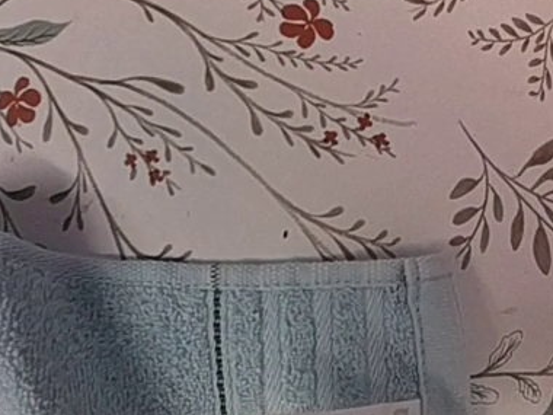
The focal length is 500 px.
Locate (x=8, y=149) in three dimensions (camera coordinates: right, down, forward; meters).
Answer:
(-0.084, -0.018, 0.139)

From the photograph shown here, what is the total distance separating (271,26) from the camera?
0.429 feet

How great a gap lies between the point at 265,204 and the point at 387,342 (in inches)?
1.99

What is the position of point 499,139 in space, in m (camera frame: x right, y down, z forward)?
(0.062, -0.019, 0.128)

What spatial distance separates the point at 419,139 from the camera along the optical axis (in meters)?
0.13

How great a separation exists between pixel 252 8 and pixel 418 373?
0.11m

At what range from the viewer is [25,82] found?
137mm

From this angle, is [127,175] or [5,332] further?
[127,175]

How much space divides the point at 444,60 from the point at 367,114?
27mm

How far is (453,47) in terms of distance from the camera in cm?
12.7

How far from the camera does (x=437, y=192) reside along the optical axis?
5.12 inches

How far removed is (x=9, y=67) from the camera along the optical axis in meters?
0.14

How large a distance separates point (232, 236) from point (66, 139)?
57 millimetres

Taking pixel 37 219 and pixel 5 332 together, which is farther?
pixel 37 219

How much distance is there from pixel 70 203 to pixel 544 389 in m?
0.15

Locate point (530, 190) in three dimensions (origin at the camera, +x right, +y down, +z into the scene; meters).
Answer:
(0.072, -0.005, 0.128)

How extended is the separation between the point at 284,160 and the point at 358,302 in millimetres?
43

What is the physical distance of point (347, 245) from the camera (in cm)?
13.3

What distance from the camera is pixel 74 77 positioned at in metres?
0.14

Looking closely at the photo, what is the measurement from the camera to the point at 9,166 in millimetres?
139
